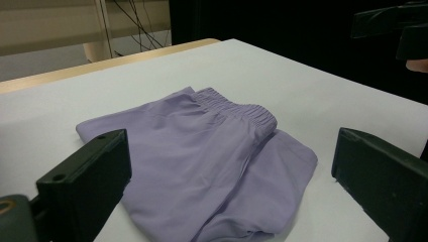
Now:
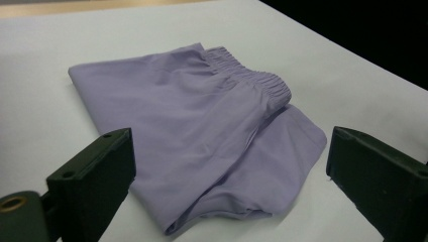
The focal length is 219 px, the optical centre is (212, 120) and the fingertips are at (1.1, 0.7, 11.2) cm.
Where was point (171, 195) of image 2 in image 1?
[176, 228]
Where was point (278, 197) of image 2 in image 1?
[276, 216]
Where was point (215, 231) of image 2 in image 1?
out of view
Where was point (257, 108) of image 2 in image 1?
[246, 137]
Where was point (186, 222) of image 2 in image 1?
out of view
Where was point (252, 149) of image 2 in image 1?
[248, 175]
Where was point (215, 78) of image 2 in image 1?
[206, 115]
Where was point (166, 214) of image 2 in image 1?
out of view
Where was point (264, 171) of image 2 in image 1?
[261, 195]
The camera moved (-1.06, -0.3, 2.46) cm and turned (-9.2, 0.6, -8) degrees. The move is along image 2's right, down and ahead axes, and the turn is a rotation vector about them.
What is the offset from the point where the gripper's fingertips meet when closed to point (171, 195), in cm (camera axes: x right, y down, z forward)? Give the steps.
In image 1: (176, 228)
Lens distortion: small
Without the rotation = (176, 228) rotated by (9.2, -0.6, 8) degrees = (164, 182)
Shift in y = 182 − 195 = -13 px
Pixels from centre = 182 − 120 = 62 px
Depth = (focal length × move down − pixels from centre × move ahead) ÷ shift = (219 × (-0.3) − 62 × 2.46) ÷ (-13) = (-65.7 − 152.52) ÷ (-13) = -218.22 ÷ (-13) = 16.8 cm
Right of the camera = (x − centre x) × depth ÷ focal length = (171 − 212) × 16.8 ÷ 219 = -3.1 cm
Down from the camera = (y − centre y) × depth ÷ focal length = (195 − 120) × 16.8 ÷ 219 = 5.8 cm
From the fingertips = (right, down, depth) − fingertips = (-3.1, 5.8, 16.8) − (1.1, 0.7, 11.2) = (-4.2, 5.1, 5.6) cm
Between the fingers? no
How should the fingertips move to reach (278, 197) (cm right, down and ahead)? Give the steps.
In image 1: (276, 216)
Lens distortion: small
Without the rotation = (276, 216) rotated by (9.2, -0.6, 8) degrees = (259, 184)
Shift in x = 259 − 278 = -19 px
Pixels from centre = 259 − 212 = 47 px
Depth = (focal length × move right − pixels from centre × move ahead) ÷ shift = (219 × (-1.06) − 47 × 2.46) ÷ (-19) = (-232.14 − 115.62) ÷ (-19) = -347.76 ÷ (-19) = 18.3 cm
Right of the camera = (x − centre x) × depth ÷ focal length = (278 − 212) × 18.3 ÷ 219 = 5.5 cm
Down from the camera = (y − centre y) × depth ÷ focal length = (197 − 120) × 18.3 ÷ 219 = 6.4 cm
From the fingertips = (right, down, depth) − fingertips = (5.5, 6.4, 18.3) − (1.1, 0.7, 11.2) = (4.4, 5.7, 7.1) cm
Between the fingers? no
